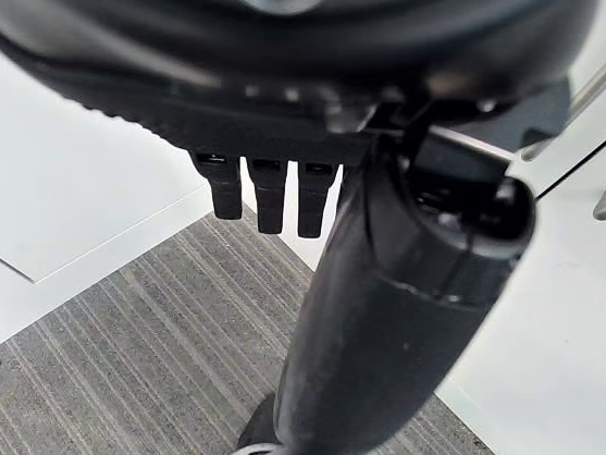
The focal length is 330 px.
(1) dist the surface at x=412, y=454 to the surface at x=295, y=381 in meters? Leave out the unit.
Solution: 0.610
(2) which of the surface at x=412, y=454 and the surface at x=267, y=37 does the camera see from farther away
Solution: surface at x=412, y=454
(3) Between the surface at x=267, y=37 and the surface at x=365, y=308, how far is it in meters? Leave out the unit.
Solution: 0.047
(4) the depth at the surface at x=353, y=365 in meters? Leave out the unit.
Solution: 0.069
